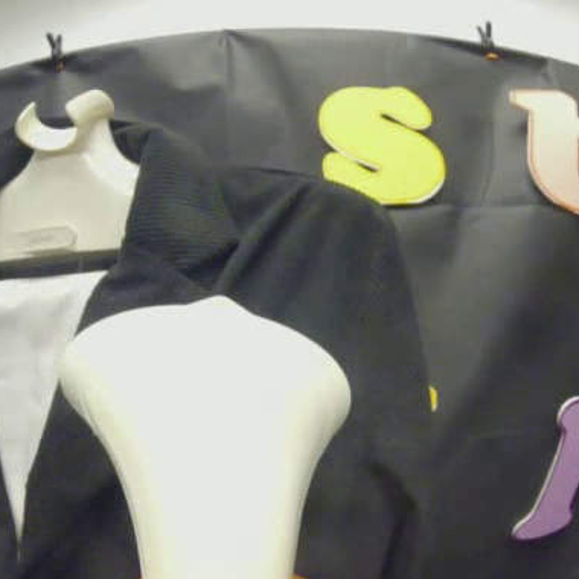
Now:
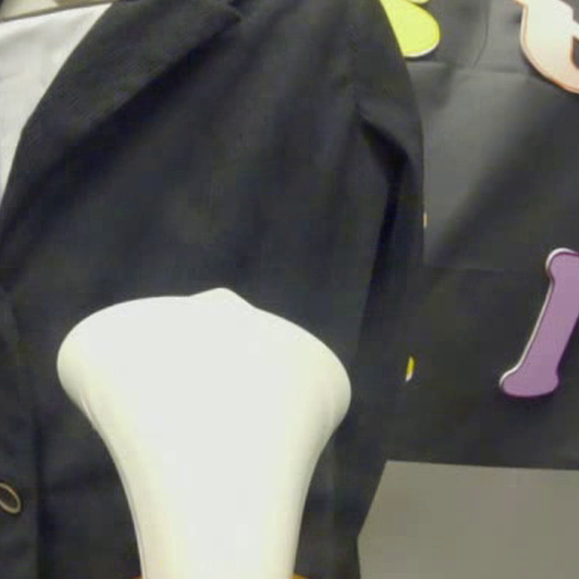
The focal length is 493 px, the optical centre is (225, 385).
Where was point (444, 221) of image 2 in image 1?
[454, 395]
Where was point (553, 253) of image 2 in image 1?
[565, 404]
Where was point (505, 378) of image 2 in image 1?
[517, 527]
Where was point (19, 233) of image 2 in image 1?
[43, 574]
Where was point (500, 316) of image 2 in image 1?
[512, 473]
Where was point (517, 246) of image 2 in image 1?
[529, 404]
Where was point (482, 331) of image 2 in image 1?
[494, 489]
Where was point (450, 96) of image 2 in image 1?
[457, 247]
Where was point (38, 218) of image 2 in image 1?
[60, 563]
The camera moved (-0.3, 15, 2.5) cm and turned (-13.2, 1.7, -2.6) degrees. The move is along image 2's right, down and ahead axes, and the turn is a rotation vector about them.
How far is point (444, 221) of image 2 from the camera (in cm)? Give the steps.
Same point in image 1: (454, 395)
Lens distortion: too large to triangulate
Estimated depth ≈ 65.2 cm
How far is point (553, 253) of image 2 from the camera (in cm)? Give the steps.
Same point in image 1: (565, 404)
Lens distortion: too large to triangulate
Estimated depth ≈ 64.4 cm
